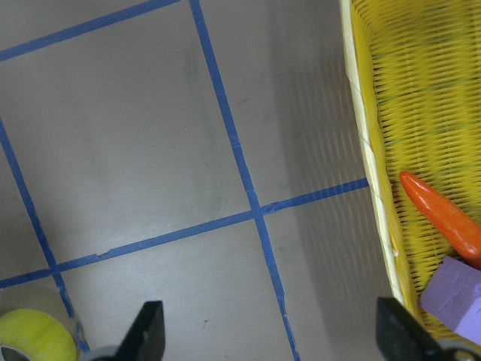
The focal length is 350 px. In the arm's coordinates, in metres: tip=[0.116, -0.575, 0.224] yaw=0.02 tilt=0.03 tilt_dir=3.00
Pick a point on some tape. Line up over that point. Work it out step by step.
Tape: at (33, 335)
Where the gripper would land: (260, 214)
Offset right in the picture ~ -0.251 m
Offset up in the picture ~ -0.124 m
Picture right, in the arm's axes = (cos(yaw), sin(yaw)) = (cos(0.02), sin(0.02)) = (1.000, 0.020)
Picture up, in the arm's axes = (-sin(yaw), cos(yaw)) = (-0.020, 1.000)
Move = offset right * picture right + offset up * picture up = -0.251 * (1.000, 0.020) + (-0.124) * (-0.020, 1.000) = (-0.249, -0.129) m
Target = tip + move = (0.116, -0.575) + (-0.249, -0.129) = (-0.133, -0.704) m
Length of the move = sqrt((-0.249)**2 + (-0.129)**2) = 0.280 m
Already lined up (within 0.02 m)? 0.280 >= 0.02, so no
